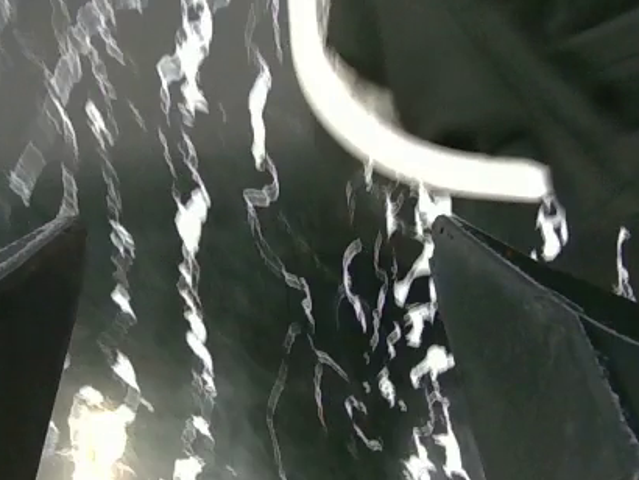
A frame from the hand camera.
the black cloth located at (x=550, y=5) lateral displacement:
9.5 cm right
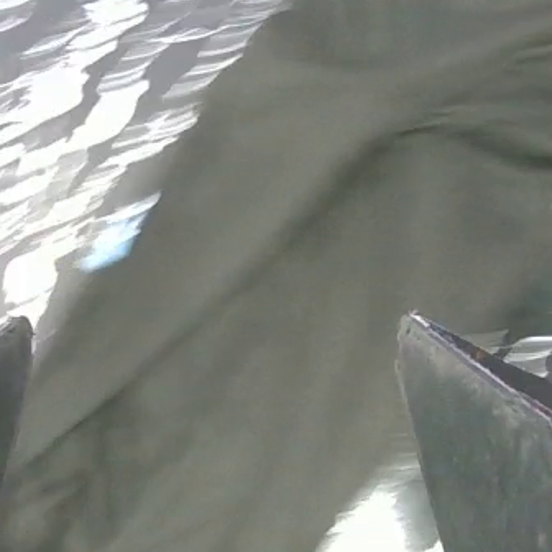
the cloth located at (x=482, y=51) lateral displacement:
16.3 cm right
